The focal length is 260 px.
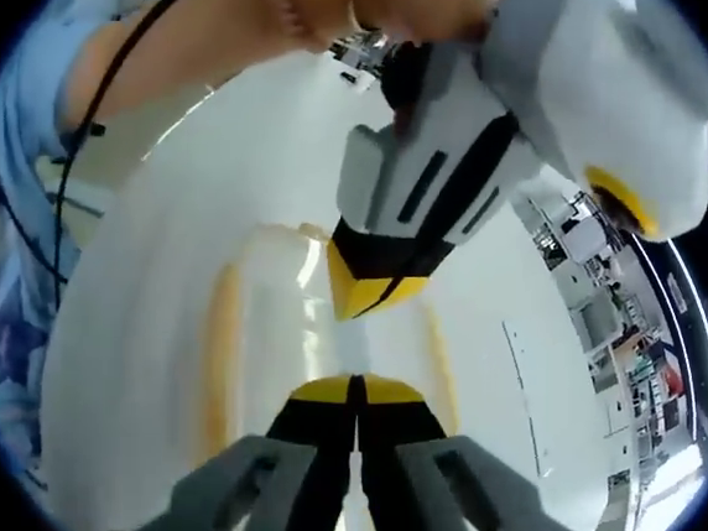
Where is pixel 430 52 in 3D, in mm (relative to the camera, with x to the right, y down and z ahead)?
(19, -53, 47)

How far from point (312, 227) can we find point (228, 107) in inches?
12.13

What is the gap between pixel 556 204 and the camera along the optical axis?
194.5cm

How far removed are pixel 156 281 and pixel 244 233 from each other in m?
0.100

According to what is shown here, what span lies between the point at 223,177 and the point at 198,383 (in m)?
0.225

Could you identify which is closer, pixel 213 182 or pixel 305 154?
pixel 213 182

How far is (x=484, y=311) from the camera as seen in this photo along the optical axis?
0.380m

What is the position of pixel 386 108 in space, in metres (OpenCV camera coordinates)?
(0.131, -0.632, 0.908)

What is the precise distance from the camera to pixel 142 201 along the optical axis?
0.630 feet

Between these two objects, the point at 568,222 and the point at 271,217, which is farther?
the point at 568,222

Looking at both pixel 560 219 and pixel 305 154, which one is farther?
pixel 560 219

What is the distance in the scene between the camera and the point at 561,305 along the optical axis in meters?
0.708

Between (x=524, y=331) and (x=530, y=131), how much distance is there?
49.0 cm

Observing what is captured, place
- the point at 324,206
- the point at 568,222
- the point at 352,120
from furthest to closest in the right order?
the point at 568,222 > the point at 352,120 > the point at 324,206

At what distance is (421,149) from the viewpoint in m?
0.065

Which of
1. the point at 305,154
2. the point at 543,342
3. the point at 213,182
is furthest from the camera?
the point at 543,342

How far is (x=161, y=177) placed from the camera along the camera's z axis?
21.9cm

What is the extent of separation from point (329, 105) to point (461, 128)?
25.79 inches

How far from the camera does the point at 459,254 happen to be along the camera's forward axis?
17.43 inches

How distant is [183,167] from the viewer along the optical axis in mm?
242

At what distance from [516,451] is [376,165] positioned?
1.300ft

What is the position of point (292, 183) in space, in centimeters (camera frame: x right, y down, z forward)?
(-7.9, -10.6, 32.1)

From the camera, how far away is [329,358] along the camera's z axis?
0.210m
